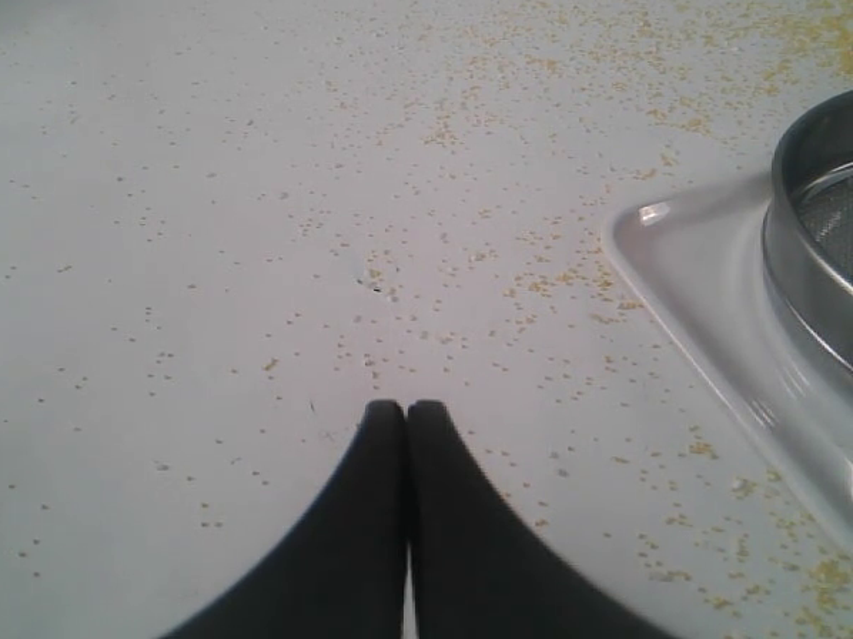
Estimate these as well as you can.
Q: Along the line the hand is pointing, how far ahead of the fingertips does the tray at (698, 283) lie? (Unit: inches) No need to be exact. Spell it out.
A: Seven inches
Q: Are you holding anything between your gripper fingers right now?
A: No, nothing.
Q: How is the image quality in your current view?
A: The image is somewhat soft and grainy, with dull, muted lighting.
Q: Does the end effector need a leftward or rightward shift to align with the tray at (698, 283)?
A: Right
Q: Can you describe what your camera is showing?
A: A pale surface is scattered with yellowish-brown crumbs or grains, with a light tray holding a round metal sieve-like object at the right and your dark gripper fingers at the bottom.
